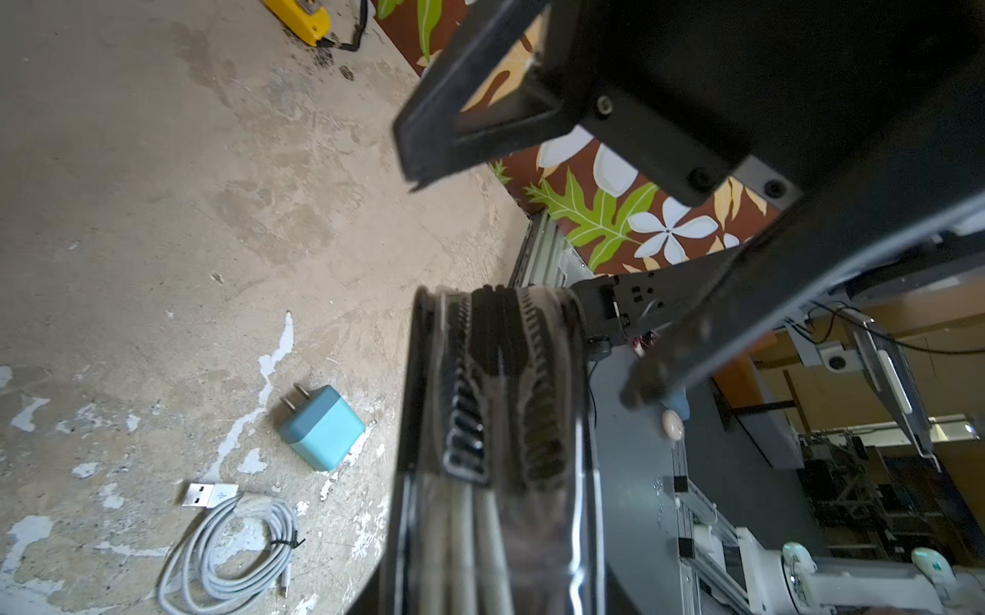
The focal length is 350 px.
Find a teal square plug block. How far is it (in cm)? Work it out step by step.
Position in the image: (323, 430)
Edge pixels: (299, 406), (349, 450)
Size in the image = √((349 − 299)² + (450 − 406)²) = 67 px
Physical size ≈ 4.8 cm
Distance from the camera = focal length × physical size / size in the image = 350 × 4.8 / 67 = 25.1 cm
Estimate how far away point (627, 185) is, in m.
0.618
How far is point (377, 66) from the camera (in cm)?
47.2
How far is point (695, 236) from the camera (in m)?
0.640
